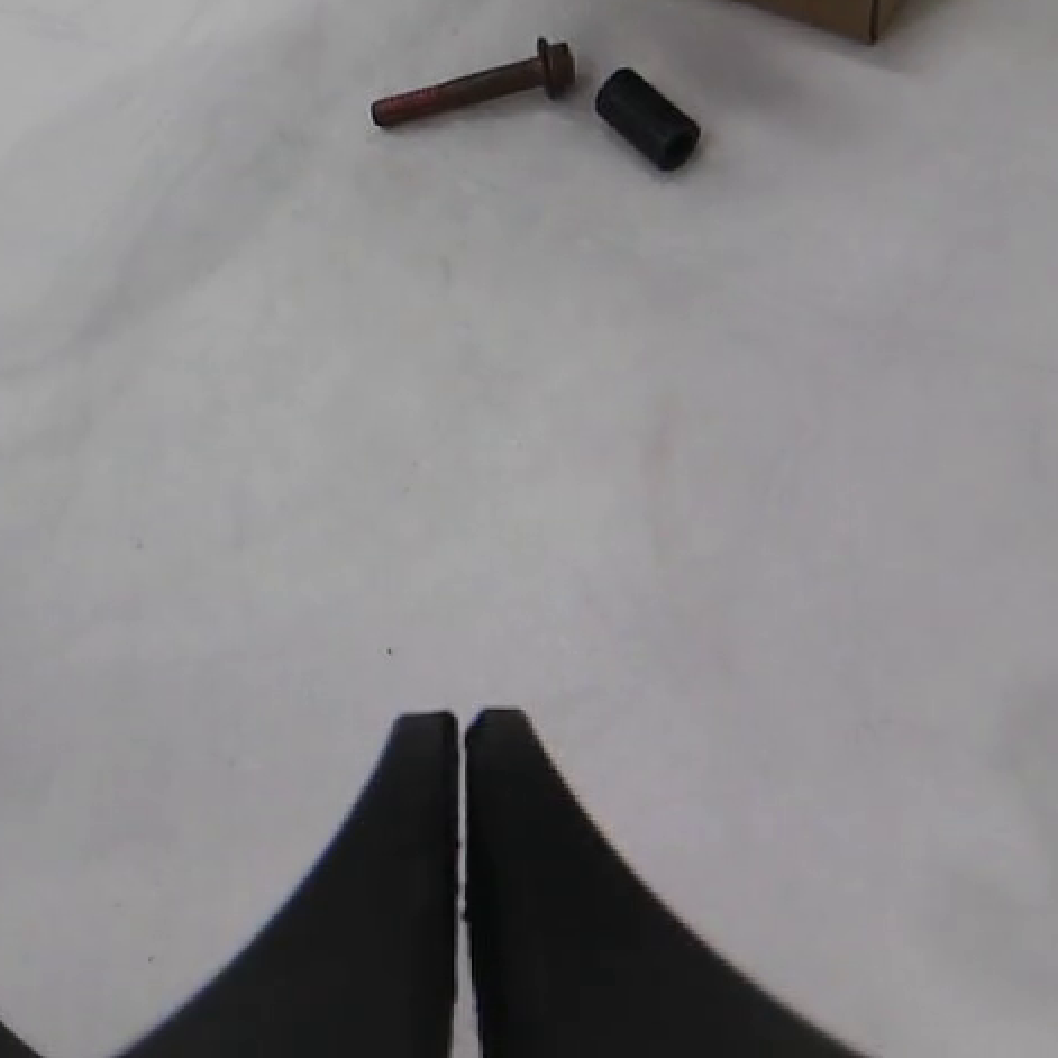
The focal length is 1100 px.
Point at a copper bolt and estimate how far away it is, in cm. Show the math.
Pixel: (549, 70)
Edges: (388, 127), (571, 59)
Size in the image = sqrt((571 - 388)^2 + (127 - 59)^2) = 195 px
Real size: about 7.2 cm
Depth = focal length * real size / size in the image = 1100 * 7.2 / 195 = 40.6 cm
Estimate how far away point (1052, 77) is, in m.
0.346
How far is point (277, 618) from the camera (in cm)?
34.9
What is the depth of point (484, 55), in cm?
41.2
